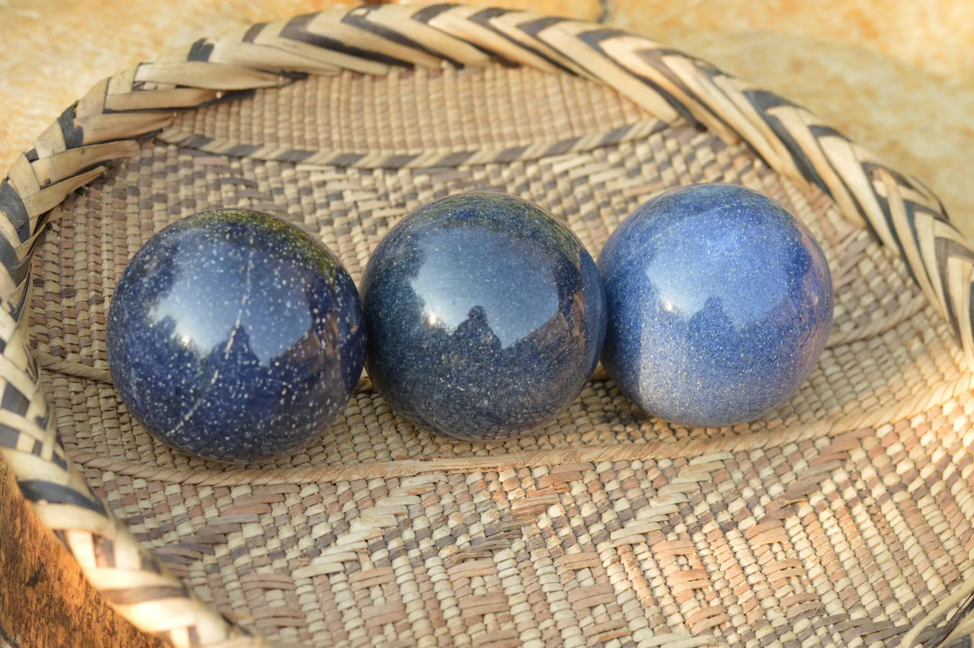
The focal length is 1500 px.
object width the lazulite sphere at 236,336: 6.0 cm.
